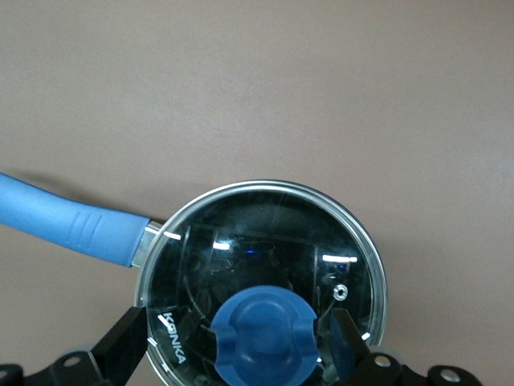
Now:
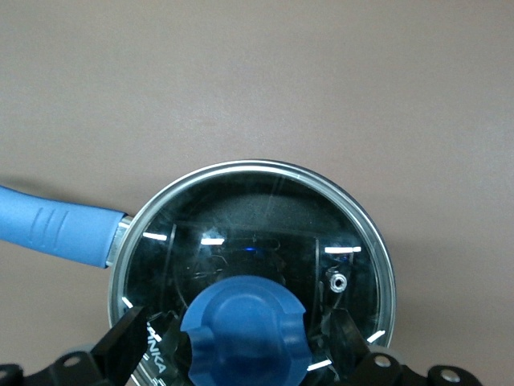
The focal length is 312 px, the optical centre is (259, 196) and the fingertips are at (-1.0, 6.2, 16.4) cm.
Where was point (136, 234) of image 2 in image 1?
[162, 241]
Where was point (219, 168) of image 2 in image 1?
[238, 186]
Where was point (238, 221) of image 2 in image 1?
[247, 228]
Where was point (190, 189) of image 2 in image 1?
[211, 204]
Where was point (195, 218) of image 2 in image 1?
[211, 225]
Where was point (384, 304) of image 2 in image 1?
[376, 310]
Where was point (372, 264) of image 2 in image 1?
[368, 274]
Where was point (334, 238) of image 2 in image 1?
[332, 247]
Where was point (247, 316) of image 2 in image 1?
[265, 319]
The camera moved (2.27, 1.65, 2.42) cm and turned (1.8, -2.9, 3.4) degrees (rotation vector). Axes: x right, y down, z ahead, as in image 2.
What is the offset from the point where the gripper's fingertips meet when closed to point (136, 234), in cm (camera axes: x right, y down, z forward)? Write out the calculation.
In image 1: (162, 241)
Lens distortion: small
Corrected for the turn = (162, 241) rotated by (-1.8, 2.9, -3.4) degrees = (182, 256)
Shift in x = 182 - 136 = 46 px
Pixels from centre = 182 - 259 = -77 px
Depth = (focal length · move right - pixels from centre · move ahead) / shift = (312 · 2.27 - (-77) · 2.42) / 46 = (708.24 - (-186.34)) / 46 = 894.58 / 46 = 19.4 cm
Right of the camera = (x - centre x) · depth / focal length = (136 - 259) · 19.4 / 312 = -7.6 cm
Down from the camera = (y - centre y) · depth / focal length = (234 - 196) · 19.4 / 312 = 2.4 cm
From the fingertips = (right, down, depth) - fingertips = (-7.6, 2.4, 19.4) - (-1.0, 6.2, 16.4) = (-6.6, -3.8, 3.0) cm
Is that point where the fingertips would close? no
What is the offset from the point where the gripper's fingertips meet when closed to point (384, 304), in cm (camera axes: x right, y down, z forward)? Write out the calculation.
In image 1: (376, 310)
Lens distortion: small
Corrected for the turn = (376, 310) rotated by (-1.8, 2.9, -3.4) degrees = (403, 316)
Shift in x = 403 - 384 = 19 px
Pixels from centre = 403 - 259 = 144 px
Depth = (focal length · move right - pixels from centre · move ahead) / shift = (312 · 2.27 - 144 · 2.42) / 19 = (708.24 - 348.48) / 19 = 359.76 / 19 = 18.9 cm
Right of the camera = (x - centre x) · depth / focal length = (384 - 259) · 18.9 / 312 = 7.6 cm
Down from the camera = (y - centre y) · depth / focal length = (304 - 196) · 18.9 / 312 = 6.5 cm
From the fingertips = (right, down, depth) - fingertips = (7.6, 6.5, 18.9) - (-1.0, 6.2, 16.4) = (8.6, 0.3, 2.5) cm
Is that point where the fingertips would close? no
